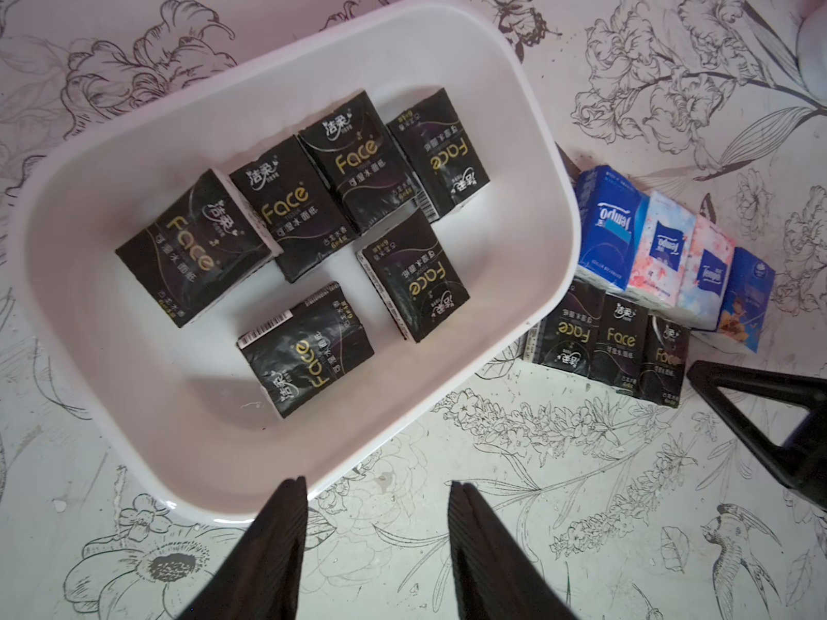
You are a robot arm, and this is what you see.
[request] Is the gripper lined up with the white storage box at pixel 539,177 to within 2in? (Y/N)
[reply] N.
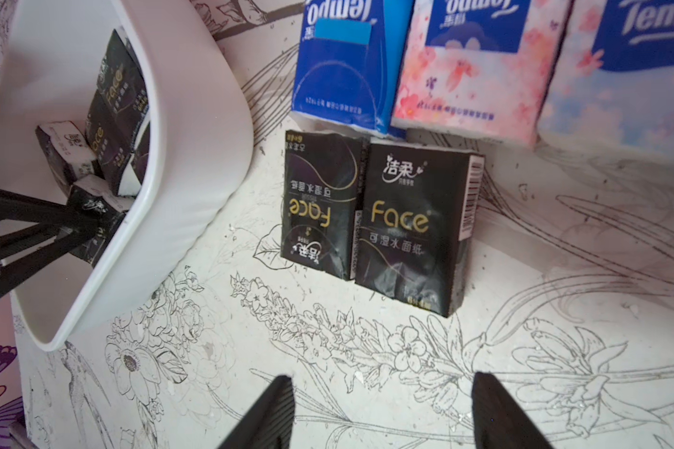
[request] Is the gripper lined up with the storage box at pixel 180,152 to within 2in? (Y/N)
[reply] N.
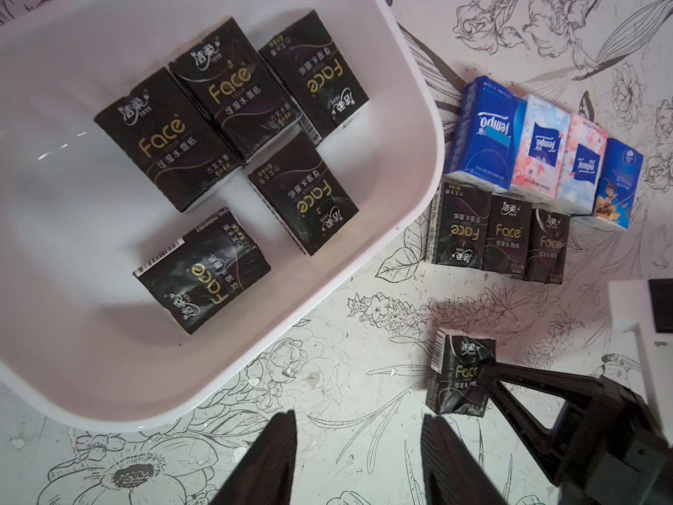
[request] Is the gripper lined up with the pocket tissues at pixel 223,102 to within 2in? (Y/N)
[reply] N.
